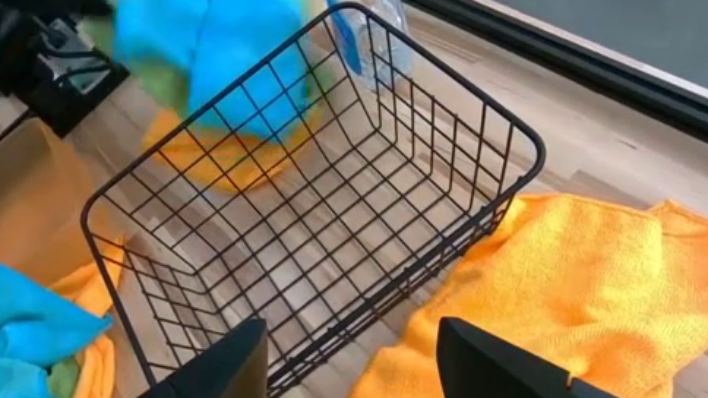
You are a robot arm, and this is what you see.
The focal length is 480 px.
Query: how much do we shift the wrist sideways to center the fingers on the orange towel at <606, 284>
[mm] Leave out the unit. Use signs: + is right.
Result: +196
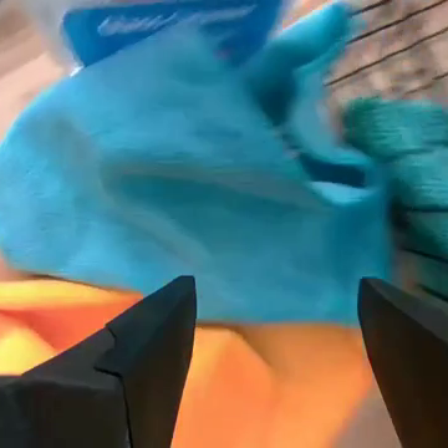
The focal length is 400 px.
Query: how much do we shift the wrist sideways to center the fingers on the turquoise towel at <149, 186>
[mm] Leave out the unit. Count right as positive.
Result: -51
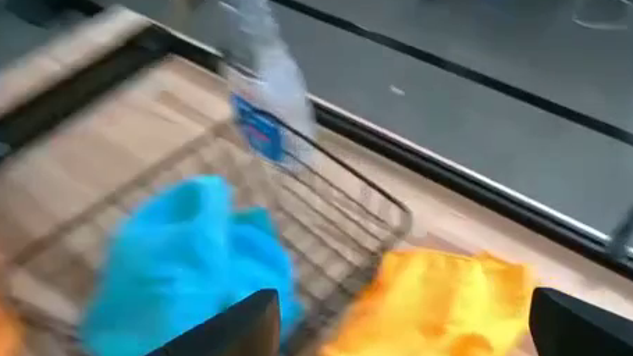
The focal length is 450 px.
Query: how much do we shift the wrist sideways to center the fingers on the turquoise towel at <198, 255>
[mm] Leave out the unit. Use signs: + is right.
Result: -156
